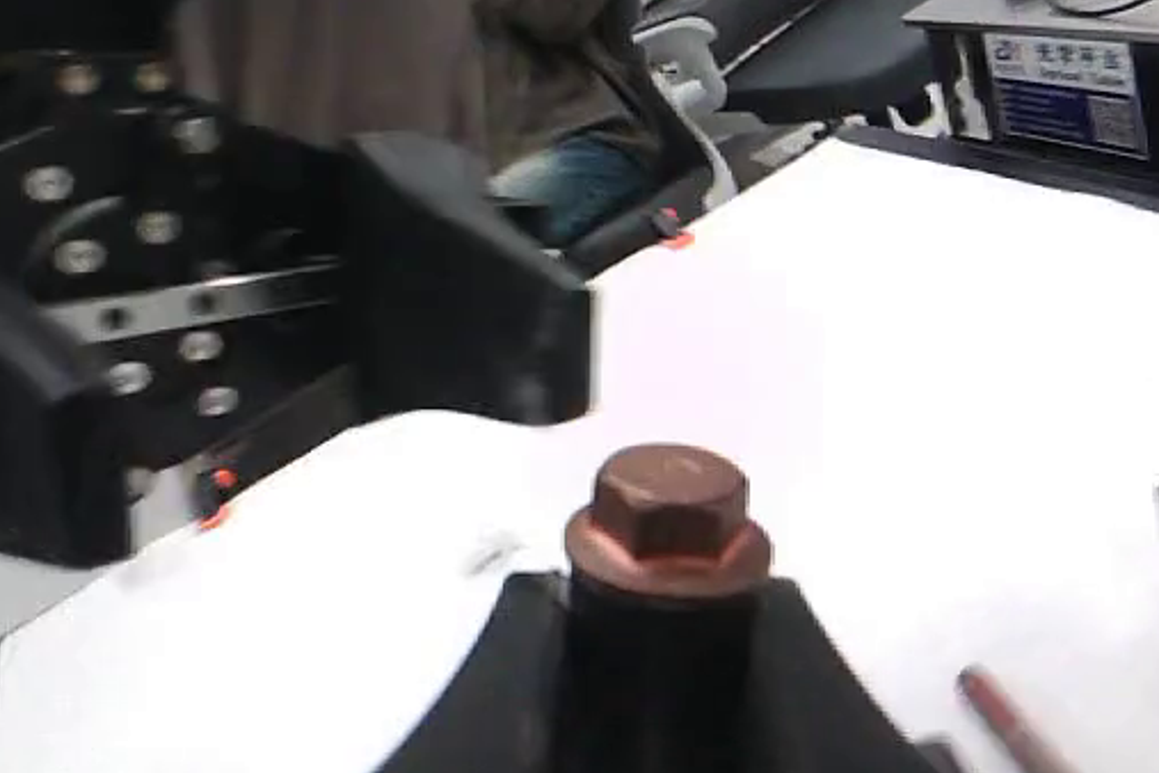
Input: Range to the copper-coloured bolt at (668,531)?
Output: 0.101m.
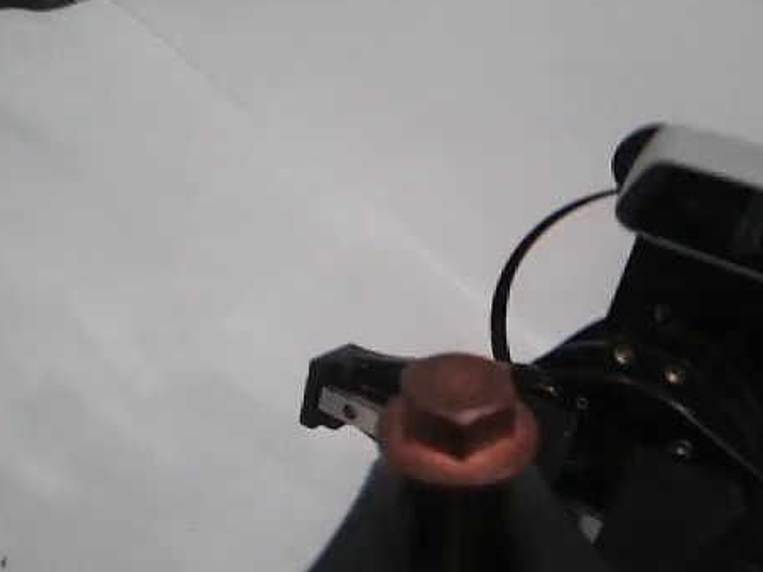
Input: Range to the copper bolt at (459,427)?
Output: 0.092m.
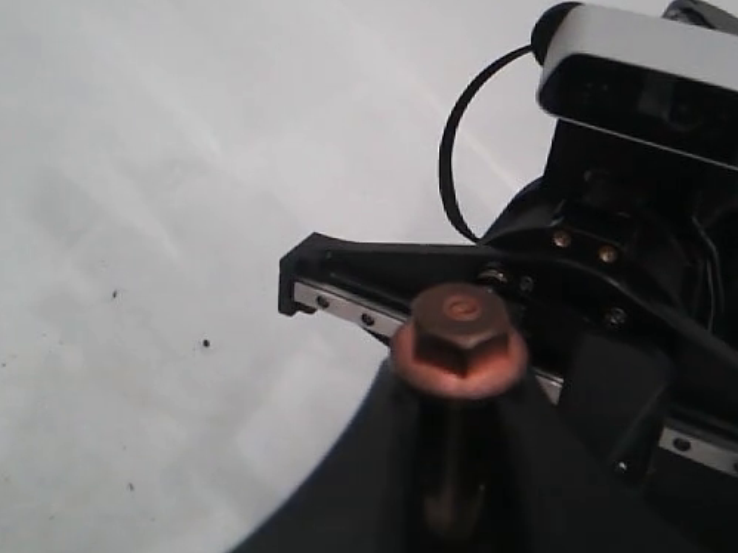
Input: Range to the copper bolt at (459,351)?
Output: 0.097m.
